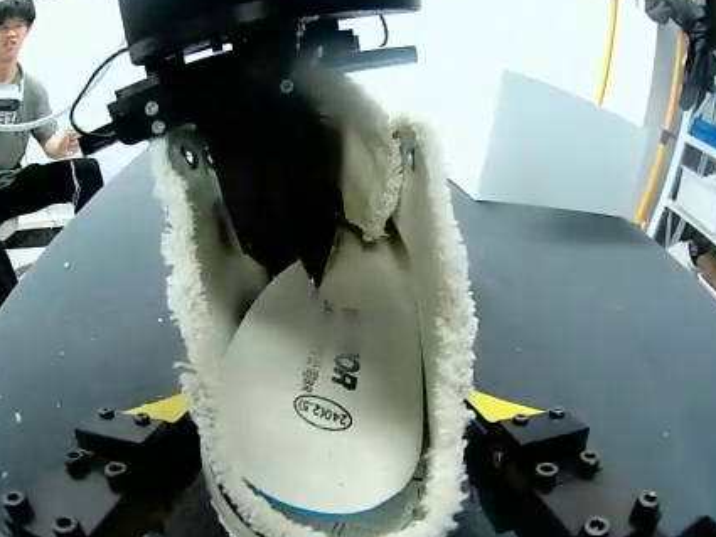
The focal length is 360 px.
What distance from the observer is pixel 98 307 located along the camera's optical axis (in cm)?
15.4

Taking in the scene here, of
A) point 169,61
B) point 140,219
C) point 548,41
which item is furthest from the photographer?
point 548,41

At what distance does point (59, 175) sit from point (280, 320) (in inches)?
50.81

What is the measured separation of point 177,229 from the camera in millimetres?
103

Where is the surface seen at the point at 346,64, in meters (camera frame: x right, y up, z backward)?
(-0.003, 0.078, -0.119)

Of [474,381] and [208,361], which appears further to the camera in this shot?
[474,381]

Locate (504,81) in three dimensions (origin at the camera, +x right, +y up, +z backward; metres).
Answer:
(0.143, 0.178, -0.286)

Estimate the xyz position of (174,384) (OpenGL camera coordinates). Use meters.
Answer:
(-0.075, -0.048, -0.127)

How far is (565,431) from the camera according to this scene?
0.067 meters

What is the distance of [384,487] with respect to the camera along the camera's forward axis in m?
0.077

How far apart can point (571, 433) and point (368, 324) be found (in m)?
0.075

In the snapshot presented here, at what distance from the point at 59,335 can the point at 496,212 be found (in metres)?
0.362

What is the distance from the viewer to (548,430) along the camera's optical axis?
0.229 feet

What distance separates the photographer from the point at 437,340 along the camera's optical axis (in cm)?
9.2

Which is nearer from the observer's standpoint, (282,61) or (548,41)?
(282,61)

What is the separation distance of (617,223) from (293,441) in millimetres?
498

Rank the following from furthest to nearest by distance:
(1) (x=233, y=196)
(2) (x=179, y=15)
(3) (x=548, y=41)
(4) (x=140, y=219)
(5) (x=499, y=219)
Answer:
(3) (x=548, y=41) → (5) (x=499, y=219) → (4) (x=140, y=219) → (1) (x=233, y=196) → (2) (x=179, y=15)

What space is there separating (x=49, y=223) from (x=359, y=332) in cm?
196.3

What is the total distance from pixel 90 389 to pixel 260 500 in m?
0.103

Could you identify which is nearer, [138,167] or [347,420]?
[347,420]

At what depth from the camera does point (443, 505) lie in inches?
2.63

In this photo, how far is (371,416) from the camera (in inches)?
3.77

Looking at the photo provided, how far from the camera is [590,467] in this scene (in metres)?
0.059
